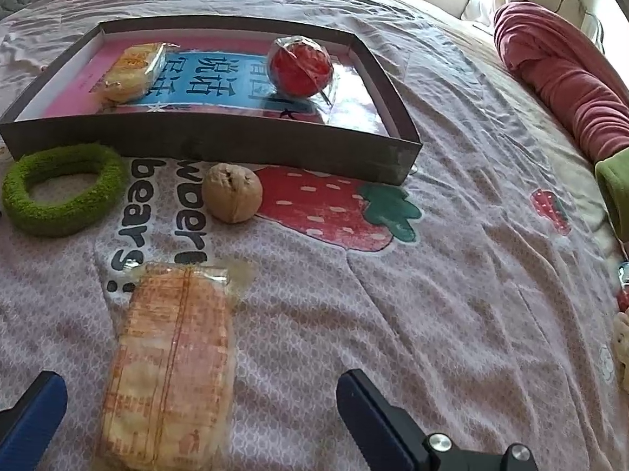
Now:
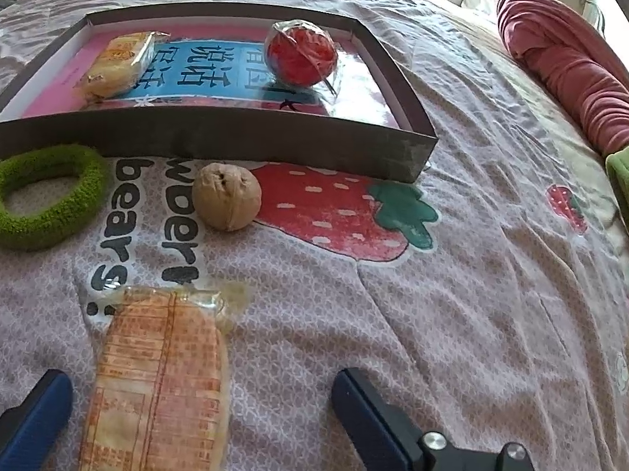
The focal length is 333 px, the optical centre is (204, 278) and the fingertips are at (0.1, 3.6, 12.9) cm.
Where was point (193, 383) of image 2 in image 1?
[205, 339]
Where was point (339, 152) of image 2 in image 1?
[332, 157]
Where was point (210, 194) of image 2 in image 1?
[218, 190]
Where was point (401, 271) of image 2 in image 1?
[386, 259]
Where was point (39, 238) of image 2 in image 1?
[63, 225]
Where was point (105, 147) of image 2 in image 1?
[121, 147]
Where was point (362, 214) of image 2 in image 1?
[351, 211]
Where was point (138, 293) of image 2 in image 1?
[158, 267]
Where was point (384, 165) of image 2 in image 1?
[372, 169]
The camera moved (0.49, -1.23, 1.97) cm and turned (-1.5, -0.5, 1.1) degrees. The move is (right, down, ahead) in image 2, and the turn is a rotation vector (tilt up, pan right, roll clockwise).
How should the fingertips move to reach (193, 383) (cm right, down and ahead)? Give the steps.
In image 1: (205, 339)
Lens distortion: small
Corrected for the turn = (205, 339) rotated by (1.5, 0.5, -1.1) degrees = (209, 330)
Shift in y = 330 − 383 = -53 px
Pixels from centre = 330 − 278 = 52 px
Depth = (focal length × move down − pixels from centre × move ahead) / shift = (333 × (-1.23) − 52 × 1.97) / (-53) = (-409.59 − 102.44) / (-53) = -512.03 / (-53) = 9.7 cm
Right of the camera ≈ -0.3 cm
Down from the camera ≈ 3.2 cm
Offset = (right, down, depth) − fingertips = (-0.3, 3.2, 9.7) − (0.1, 3.6, 12.9) = (-0.4, -0.4, -3.2) cm
Between the fingers? maybe
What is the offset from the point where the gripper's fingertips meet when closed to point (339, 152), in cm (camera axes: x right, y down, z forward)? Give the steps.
In image 1: (332, 157)
Lens distortion: too large to triangulate
Estimated depth ≈ 16.7 cm
Right of the camera ≈ 7.6 cm
Down from the camera ≈ -7.1 cm
Offset = (right, down, depth) − fingertips = (7.6, -7.1, 16.7) − (0.1, 3.6, 12.9) = (7.5, -10.7, 3.8) cm
Between the fingers? no
